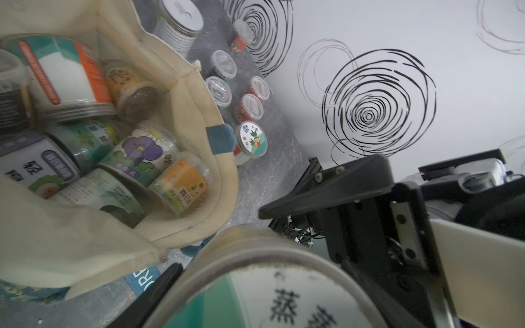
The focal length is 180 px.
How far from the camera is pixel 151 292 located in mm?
73

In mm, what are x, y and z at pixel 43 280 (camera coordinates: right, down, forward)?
(-190, 94, 160)

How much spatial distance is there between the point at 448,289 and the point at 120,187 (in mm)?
306

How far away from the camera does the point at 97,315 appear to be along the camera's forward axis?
0.793 ft

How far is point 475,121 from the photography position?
48.1 centimetres

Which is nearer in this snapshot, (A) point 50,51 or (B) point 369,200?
(B) point 369,200

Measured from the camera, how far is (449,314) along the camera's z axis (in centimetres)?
10.3

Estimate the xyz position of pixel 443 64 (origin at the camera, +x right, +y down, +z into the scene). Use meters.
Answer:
(0.463, -0.241, 0.465)

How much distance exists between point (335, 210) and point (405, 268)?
0.172 ft

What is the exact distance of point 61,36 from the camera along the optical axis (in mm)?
220

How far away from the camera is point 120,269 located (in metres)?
0.154

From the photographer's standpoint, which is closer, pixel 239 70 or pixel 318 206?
pixel 318 206

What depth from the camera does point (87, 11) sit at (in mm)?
209

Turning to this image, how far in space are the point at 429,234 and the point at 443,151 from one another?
60.9 centimetres

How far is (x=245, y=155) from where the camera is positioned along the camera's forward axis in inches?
16.39

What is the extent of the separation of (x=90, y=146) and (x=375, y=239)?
0.334 m

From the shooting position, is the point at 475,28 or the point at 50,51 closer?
the point at 50,51
